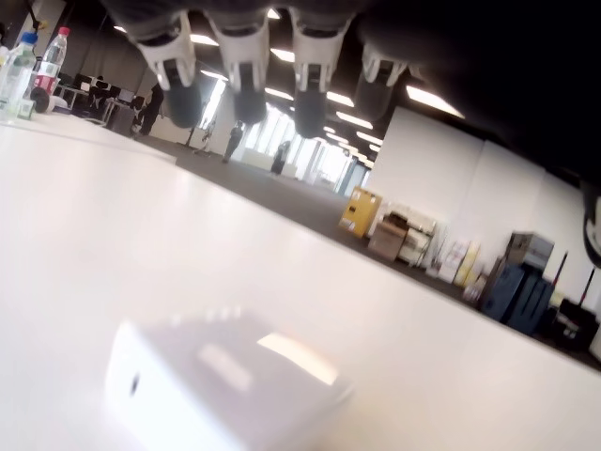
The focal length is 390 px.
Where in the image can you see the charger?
(222, 381)

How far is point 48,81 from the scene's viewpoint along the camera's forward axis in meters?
0.85
